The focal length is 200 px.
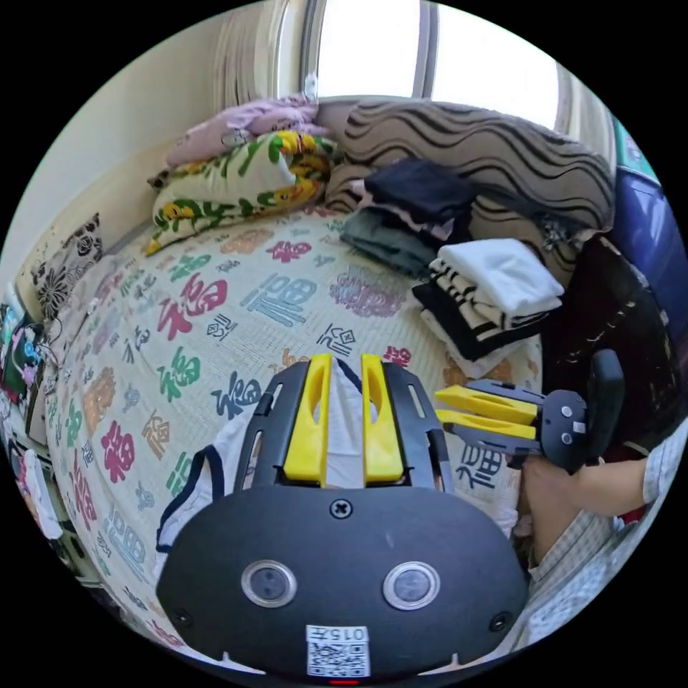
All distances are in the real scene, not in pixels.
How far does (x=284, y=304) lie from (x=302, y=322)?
9.8cm

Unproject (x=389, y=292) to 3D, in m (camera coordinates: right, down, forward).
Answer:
(0.136, -0.190, 0.633)

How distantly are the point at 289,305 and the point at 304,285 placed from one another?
3.95 inches

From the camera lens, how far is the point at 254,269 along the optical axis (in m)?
0.680

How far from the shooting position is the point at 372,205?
65.3 cm

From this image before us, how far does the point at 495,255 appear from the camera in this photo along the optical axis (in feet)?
1.155

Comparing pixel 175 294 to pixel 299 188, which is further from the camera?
pixel 299 188

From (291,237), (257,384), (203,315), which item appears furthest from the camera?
(291,237)

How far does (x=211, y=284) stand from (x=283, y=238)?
1.291 feet

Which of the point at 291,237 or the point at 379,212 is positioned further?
the point at 291,237

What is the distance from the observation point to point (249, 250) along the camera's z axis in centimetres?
75.7

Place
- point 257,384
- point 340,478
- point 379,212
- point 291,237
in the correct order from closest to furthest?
point 340,478 → point 257,384 → point 379,212 → point 291,237

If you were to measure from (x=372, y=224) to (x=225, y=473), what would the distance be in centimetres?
91.5

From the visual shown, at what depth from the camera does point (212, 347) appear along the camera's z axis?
48.7 centimetres

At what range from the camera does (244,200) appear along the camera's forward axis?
0.820m

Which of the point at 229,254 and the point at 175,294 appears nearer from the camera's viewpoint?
the point at 175,294

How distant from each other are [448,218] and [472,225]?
41.6cm

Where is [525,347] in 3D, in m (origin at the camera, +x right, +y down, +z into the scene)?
(0.635, -0.013, 0.549)

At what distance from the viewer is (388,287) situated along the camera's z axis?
64.8 cm

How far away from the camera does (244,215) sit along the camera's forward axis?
3.119 feet

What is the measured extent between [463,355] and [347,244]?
2.115 feet

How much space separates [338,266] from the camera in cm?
70.1

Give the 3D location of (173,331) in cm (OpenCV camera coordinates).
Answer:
(-57.8, -6.4, 51.1)
